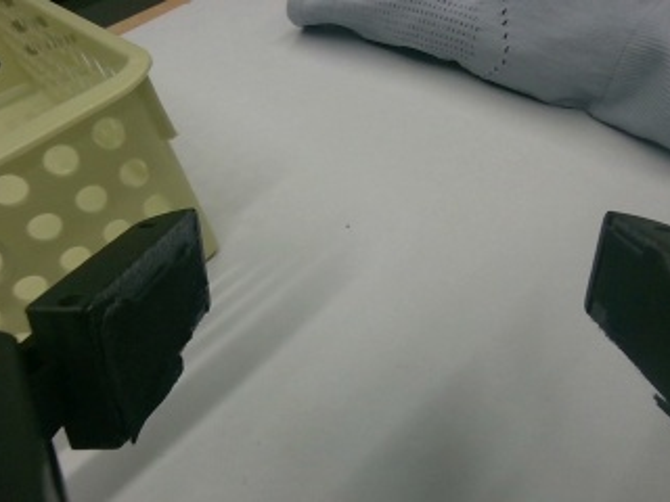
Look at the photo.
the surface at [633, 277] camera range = 81 millimeters.
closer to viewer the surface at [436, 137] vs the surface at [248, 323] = The surface at [248, 323].
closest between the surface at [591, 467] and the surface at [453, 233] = The surface at [591, 467].
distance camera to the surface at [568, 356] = 136 millimeters.
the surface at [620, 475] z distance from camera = 113 millimeters.
